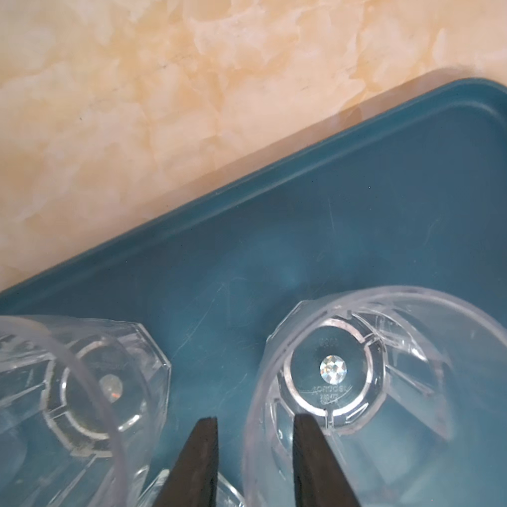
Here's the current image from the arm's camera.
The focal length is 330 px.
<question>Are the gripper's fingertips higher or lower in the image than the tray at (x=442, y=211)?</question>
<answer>lower</answer>
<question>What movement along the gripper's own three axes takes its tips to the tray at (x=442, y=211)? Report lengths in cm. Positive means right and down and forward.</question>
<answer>(10.4, -2.3, 10.9)</answer>
